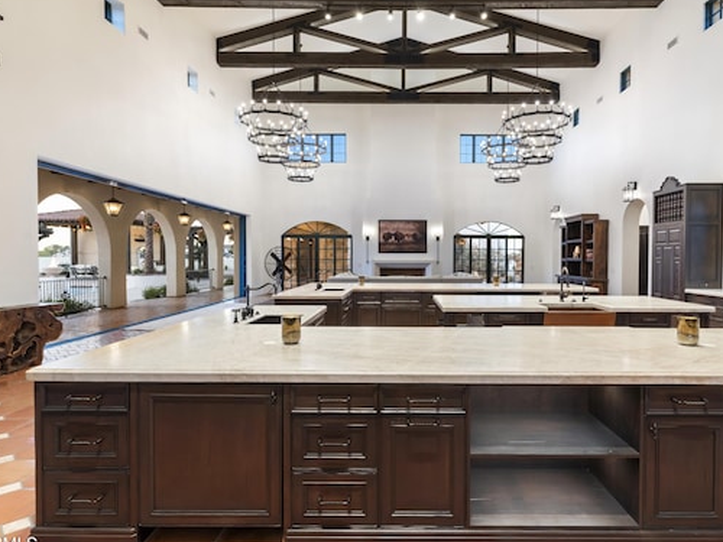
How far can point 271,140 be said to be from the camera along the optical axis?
954 cm

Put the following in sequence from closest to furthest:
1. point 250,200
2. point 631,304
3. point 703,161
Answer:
point 631,304
point 703,161
point 250,200

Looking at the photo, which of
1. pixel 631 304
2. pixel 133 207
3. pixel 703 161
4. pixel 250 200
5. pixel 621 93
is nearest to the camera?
pixel 631 304

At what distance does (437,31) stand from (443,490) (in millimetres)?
13099

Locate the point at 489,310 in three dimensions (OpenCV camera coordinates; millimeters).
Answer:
(1293, 392, 4541)

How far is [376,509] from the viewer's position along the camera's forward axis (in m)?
2.06

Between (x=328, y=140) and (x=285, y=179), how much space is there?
1994 mm

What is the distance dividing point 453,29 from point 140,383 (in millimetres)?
12705

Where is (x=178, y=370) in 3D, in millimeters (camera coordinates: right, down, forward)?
(-787, 433, 2077)

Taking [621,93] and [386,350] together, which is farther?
[621,93]

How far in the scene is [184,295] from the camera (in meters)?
14.4

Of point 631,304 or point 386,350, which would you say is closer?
point 386,350

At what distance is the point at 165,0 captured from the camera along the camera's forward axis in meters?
8.45

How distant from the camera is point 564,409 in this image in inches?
102

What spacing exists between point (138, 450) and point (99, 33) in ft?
23.1

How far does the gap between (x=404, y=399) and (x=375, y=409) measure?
0.13 meters

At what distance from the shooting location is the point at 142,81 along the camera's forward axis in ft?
26.8

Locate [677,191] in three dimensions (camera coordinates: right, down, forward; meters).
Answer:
(4.99, -1.25, 6.87)

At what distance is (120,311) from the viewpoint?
1099cm

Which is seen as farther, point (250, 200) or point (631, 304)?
point (250, 200)

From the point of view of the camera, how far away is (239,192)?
528 inches

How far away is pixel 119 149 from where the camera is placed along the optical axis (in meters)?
7.45

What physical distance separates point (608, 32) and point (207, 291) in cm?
1404
